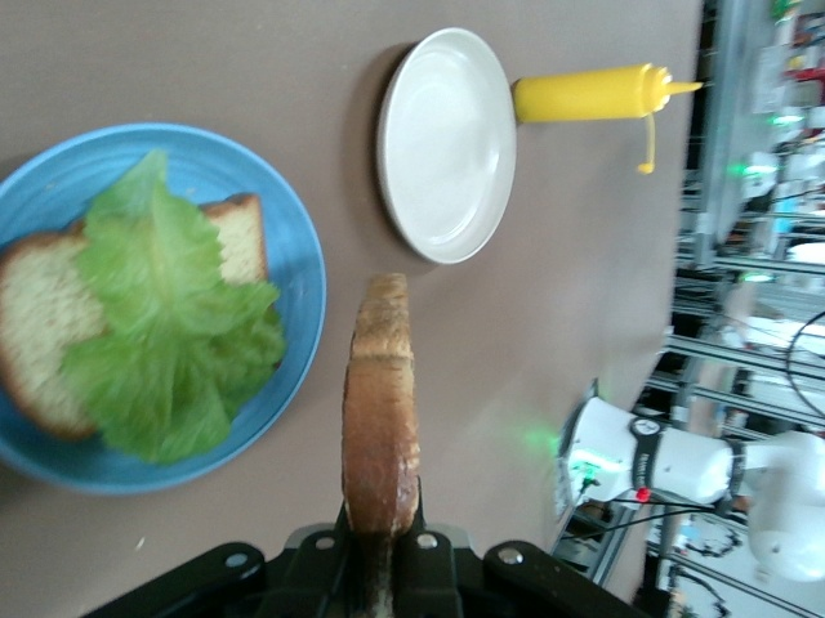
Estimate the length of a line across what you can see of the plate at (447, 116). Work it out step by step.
Physical size ≈ 20.0 cm
Edge pixels: (446, 28), (446, 263)
Size in the image = 263 − 28 = 235 px
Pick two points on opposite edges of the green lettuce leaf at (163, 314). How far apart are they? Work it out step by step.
Physical size ≈ 9.1 cm
Edge pixels: (74, 389), (219, 268)
Size in the image = √((219 − 74)² + (389 − 268)²) = 189 px
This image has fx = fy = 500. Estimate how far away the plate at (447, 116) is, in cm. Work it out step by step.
Distance from the camera = focal length × physical size ÷ size in the image = 500 × 20.0 ÷ 235 = 42.6 cm
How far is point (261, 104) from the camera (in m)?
0.324
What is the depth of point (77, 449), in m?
0.256
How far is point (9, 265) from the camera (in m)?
0.221
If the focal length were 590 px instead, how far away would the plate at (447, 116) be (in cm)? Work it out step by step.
Distance from the camera = focal length × physical size ÷ size in the image = 590 × 20.0 ÷ 235 = 50.2 cm
